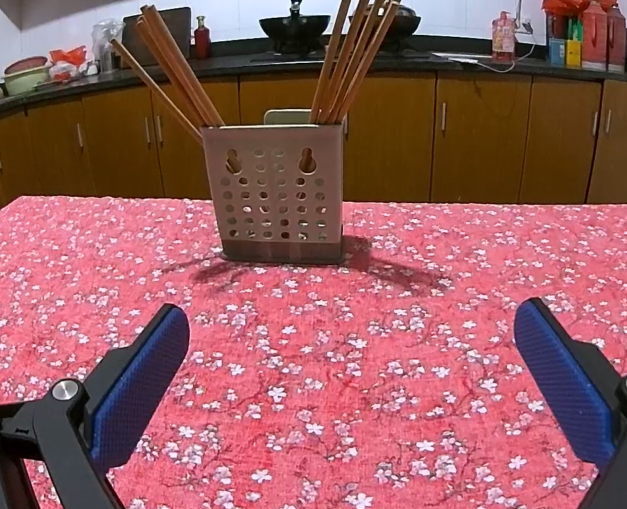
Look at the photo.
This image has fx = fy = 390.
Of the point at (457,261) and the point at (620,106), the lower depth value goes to the point at (457,261).
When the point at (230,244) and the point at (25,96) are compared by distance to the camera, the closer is the point at (230,244).
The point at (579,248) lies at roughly 15.5 inches from the camera.
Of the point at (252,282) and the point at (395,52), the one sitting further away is the point at (395,52).
